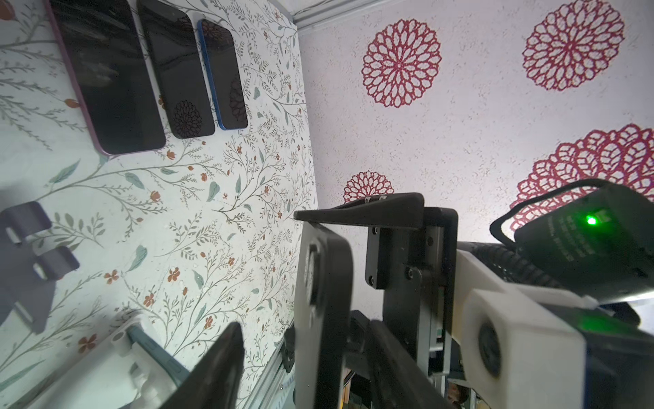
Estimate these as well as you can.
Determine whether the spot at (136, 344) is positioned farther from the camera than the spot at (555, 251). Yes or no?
Yes.
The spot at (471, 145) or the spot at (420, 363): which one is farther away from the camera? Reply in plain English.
Of the spot at (471, 145) and the spot at (420, 363), the camera is farther from the spot at (471, 145).
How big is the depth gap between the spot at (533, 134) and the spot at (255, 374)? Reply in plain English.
The spot at (533, 134) is more remote from the camera than the spot at (255, 374) by 5.9 inches.
